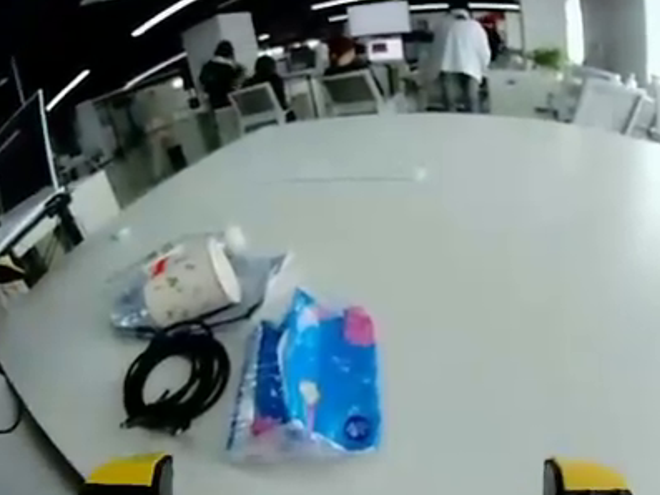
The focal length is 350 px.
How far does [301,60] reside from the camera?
3514 mm

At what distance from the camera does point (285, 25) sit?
3.36 m

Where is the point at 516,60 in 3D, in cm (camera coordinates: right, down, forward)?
(271.8, -301.0, 429.2)

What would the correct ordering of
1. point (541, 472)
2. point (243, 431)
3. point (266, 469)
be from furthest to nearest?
point (243, 431) → point (266, 469) → point (541, 472)

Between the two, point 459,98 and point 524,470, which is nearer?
point 524,470

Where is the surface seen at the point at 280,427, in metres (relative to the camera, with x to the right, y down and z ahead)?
(-0.030, 0.102, 0.181)

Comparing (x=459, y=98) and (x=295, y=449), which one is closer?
(x=295, y=449)

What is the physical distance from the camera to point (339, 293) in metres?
0.34

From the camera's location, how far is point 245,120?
3.23 metres

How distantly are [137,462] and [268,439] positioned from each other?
11.4 cm

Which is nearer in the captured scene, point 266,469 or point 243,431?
point 266,469

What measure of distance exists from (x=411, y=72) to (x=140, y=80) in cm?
407.7

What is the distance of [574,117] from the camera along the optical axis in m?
1.16

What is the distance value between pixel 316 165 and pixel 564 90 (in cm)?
284.8

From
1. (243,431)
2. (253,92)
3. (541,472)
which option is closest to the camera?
(541,472)

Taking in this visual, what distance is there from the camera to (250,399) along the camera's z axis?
9.50 inches

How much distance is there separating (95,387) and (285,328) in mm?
226

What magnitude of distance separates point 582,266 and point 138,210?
2.895 feet

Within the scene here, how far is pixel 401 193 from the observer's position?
0.51 m

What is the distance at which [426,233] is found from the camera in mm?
406

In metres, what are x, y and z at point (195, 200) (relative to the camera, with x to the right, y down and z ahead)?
(-0.285, -0.108, 0.708)

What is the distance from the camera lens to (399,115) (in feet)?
3.52

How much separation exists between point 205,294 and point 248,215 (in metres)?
0.28
